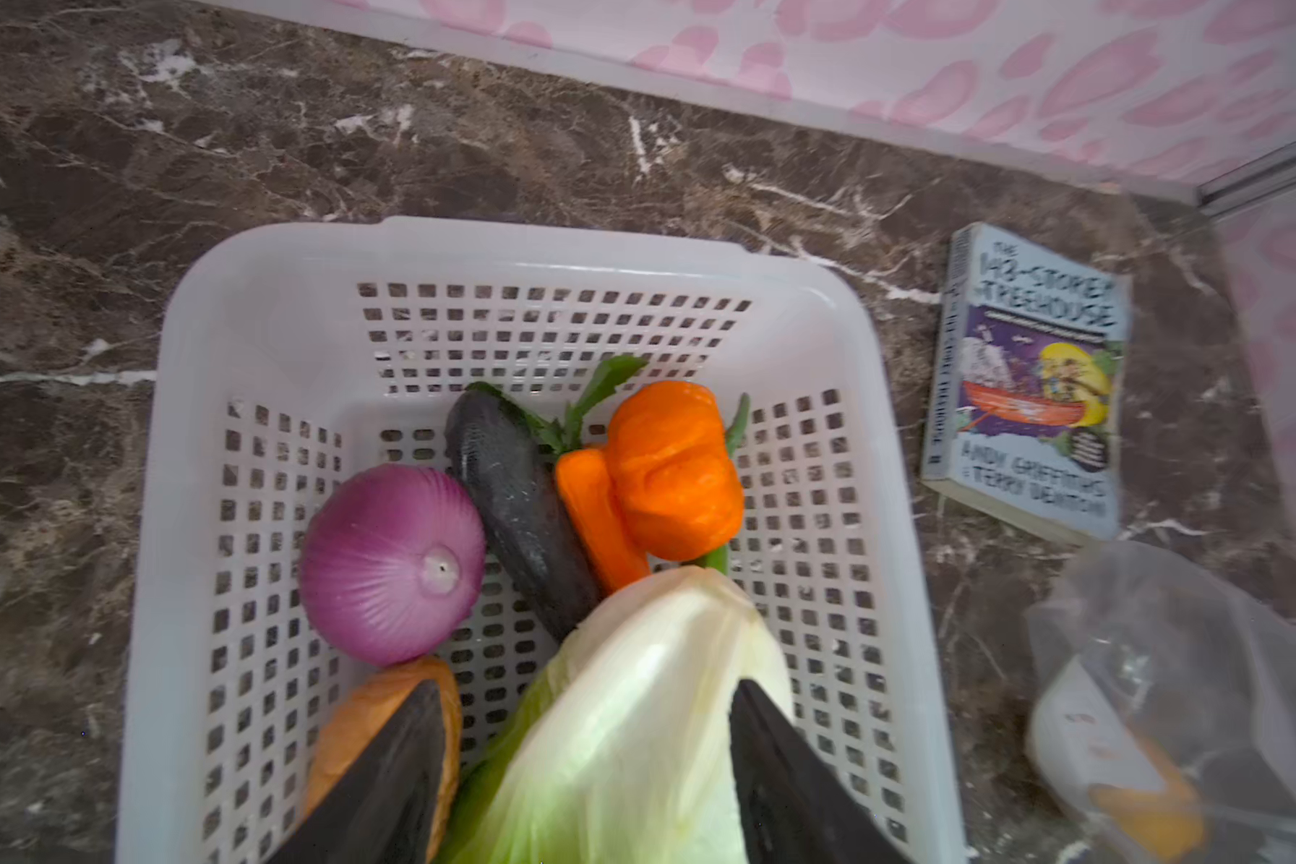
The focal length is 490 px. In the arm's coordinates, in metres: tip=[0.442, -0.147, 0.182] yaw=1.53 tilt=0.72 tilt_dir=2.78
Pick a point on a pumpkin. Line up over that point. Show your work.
Pumpkin: pixel (675, 471)
Going straight down, the gripper lands at: (492, 607)
Gap right in the picture ≈ 0.068 m
Gap up in the picture ≈ 0.058 m
Picture right, in the arm's axes = (cos(yaw), sin(yaw)) = (cos(1.53), sin(1.53)) = (0.041, 0.999)
Picture up, in the arm's axes = (-sin(yaw), cos(yaw)) = (-0.999, 0.041)
Move = gap right · picture right + gap up · picture up = 0.068 · (0.041, 0.999) + 0.058 · (-0.999, 0.041) = (-0.055, 0.070) m
Goal = tip + move = (0.442, -0.147) + (-0.055, 0.070) = (0.387, -0.077) m
Length of the move = √((-0.055)² + 0.070²) = 0.089 m
Lined up to begin with (within 0.02 m)? 0.089 ≥ 0.02, so no
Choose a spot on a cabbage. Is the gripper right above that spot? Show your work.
Cabbage: pixel (644, 642)
Going straight down, the gripper lands at: (492, 607)
Gap right in the picture ≈ 0.042 m
Gap up in the picture ≈ -0.001 m
Picture right, in the arm's axes = (cos(yaw), sin(yaw)) = (cos(1.53), sin(1.53)) = (0.041, 0.999)
Picture up, in the arm's axes = (-sin(yaw), cos(yaw)) = (-0.999, 0.041)
Move = gap right · picture right + gap up · picture up = 0.042 · (0.041, 0.999) + (-0.001) · (-0.999, 0.041) = (0.003, 0.042) m
Goal = tip + move = (0.442, -0.147) + (0.003, 0.042) = (0.445, -0.105) m
Length of the move = √(0.003² + 0.042²) = 0.042 m
Lined up (within 0.02 m)? 0.042 ≥ 0.02, so no
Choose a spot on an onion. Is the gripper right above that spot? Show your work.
Onion: pixel (393, 562)
Going straight down, the gripper lands at: (492, 607)
Gap right in the picture ≈ -0.043 m
Gap up in the picture ≈ 0.023 m
Picture right, in the arm's axes = (cos(yaw), sin(yaw)) = (cos(1.53), sin(1.53)) = (0.041, 0.999)
Picture up, in the arm's axes = (-sin(yaw), cos(yaw)) = (-0.999, 0.041)
Move = gap right · picture right + gap up · picture up = -0.043 · (0.041, 0.999) + 0.023 · (-0.999, 0.041) = (-0.025, -0.042) m
Goal = tip + move = (0.442, -0.147) + (-0.025, -0.042) = (0.417, -0.189) m
Length of the move = √((-0.025)² + (-0.042)²) = 0.049 m
Lined up (within 0.02 m)? 0.049 ≥ 0.02, so no
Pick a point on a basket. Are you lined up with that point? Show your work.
Basket: pixel (509, 251)
Going straight down, the gripper lands at: (492, 607)
Gap right in the picture ≈ -0.008 m (measured parallel to the ground, though from here the point appears right of the landing spot)
Gap up in the picture ≈ 0.127 m
Picture right, in the arm's axes = (cos(yaw), sin(yaw)) = (cos(1.53), sin(1.53)) = (0.041, 0.999)
Picture up, in the arm's axes = (-sin(yaw), cos(yaw)) = (-0.999, 0.041)
Move = gap right · picture right + gap up · picture up = -0.008 · (0.041, 0.999) + 0.127 · (-0.999, 0.041) = (-0.127, -0.003) m
Goal = tip + move = (0.442, -0.147) + (-0.127, -0.003) = (0.315, -0.150) m
Length of the move = √((-0.127)² + (-0.003)²) = 0.127 m
Lined up (within 0.02 m)? 0.127 ≥ 0.02, so no
